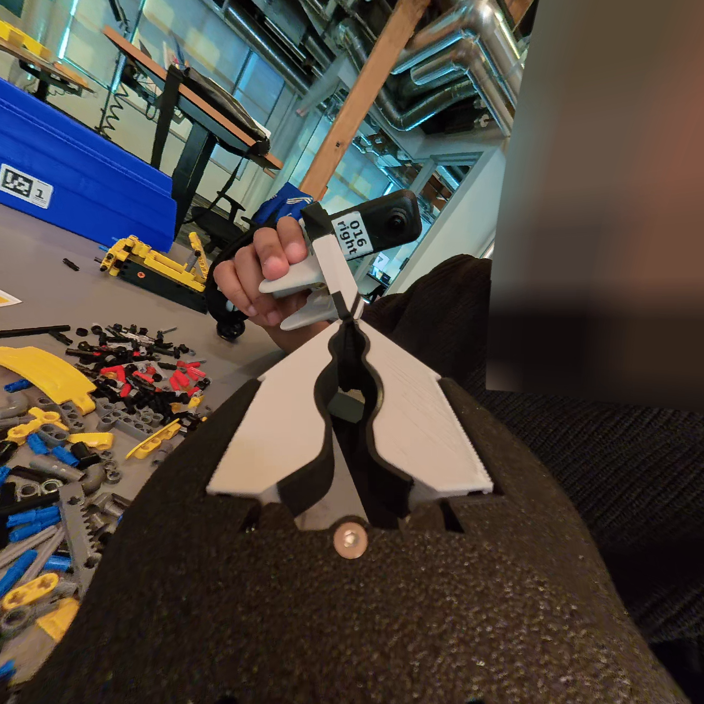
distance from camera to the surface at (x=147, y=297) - 360 mm.
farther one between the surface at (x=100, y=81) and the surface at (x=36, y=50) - The surface at (x=100, y=81).
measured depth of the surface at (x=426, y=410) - 84 mm.
